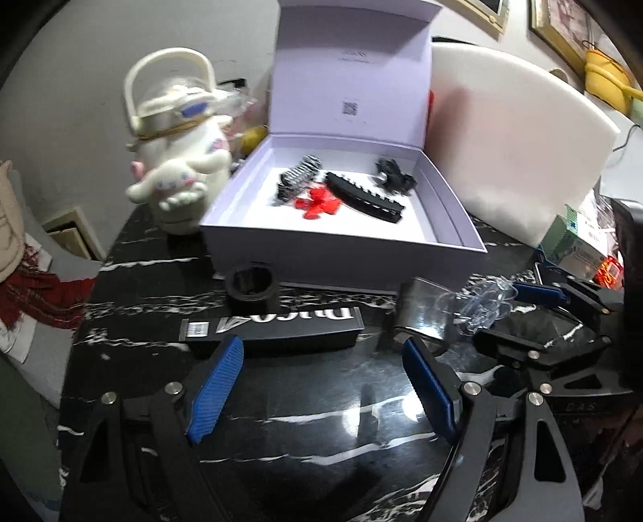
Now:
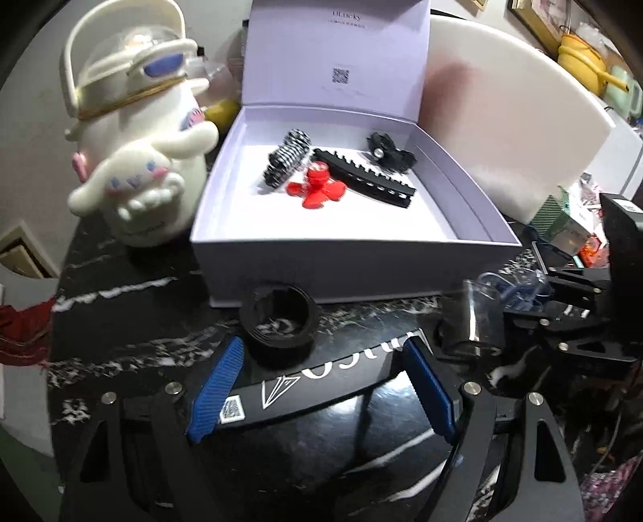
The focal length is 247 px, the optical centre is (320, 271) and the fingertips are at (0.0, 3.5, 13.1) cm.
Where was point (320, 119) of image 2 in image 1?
[334, 146]
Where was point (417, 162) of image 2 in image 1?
[417, 184]
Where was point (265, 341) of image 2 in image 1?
[237, 296]
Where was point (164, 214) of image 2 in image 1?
[192, 210]
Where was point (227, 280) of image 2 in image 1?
[228, 261]
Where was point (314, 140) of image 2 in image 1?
[328, 164]
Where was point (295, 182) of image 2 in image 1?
[301, 197]
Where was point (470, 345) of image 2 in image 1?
[404, 331]
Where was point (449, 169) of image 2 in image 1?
[440, 188]
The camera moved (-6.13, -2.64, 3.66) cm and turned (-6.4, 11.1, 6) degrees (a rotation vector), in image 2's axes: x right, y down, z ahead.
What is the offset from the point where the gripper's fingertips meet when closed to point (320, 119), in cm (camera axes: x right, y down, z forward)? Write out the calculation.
Match in image 1: (334, 146)
Lens distortion: noticeable, but triangulation still works here
Without the rotation = (334, 146) rotated by (6.4, -11.1, -6) degrees = (269, 109)
Disparity in x = 269 - 320 = -51 px
Pixels from centre = 269 - 320 = -51 px
Depth = (focal length * move right - pixels from centre * move ahead) / disparity = (247 * (-6.13) - (-51) * 3.66) / (-51) = (-1514.11 - (-186.66)) / (-51) = -1327.45 / (-51) = 26.0 cm
Right of the camera ~ 0.0 cm
Down from the camera ~ -18.7 cm
From the fingertips = (right, down, depth) - fingertips = (0.0, -18.7, 26.0) - (0.0, 3.5, 13.1) = (0.0, -22.2, 12.9) cm
Between the fingers? no
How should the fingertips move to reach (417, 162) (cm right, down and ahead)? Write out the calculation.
Match in image 1: (417, 184)
Lens distortion: noticeable, but triangulation still works here
Without the rotation = (417, 184) rotated by (6.4, -11.1, -6) degrees = (358, 150)
Disparity in x = 358 - 417 = -59 px
Pixels from centre = 358 - 320 = 38 px
Depth = (focal length * move right - pixels from centre * move ahead) / disparity = (247 * (-6.13) - 38 * 3.66) / (-59) = (-1514.11 - 139.08) / (-59) = -1653.19 / (-59) = 28.0 cm
Right of the camera ~ 12.6 cm
Down from the camera ~ -14.2 cm
From the fingertips = (right, down, depth) - fingertips = (12.6, -14.2, 28.0) - (0.0, 3.5, 13.1) = (12.6, -17.7, 14.9) cm
Between the fingers? no
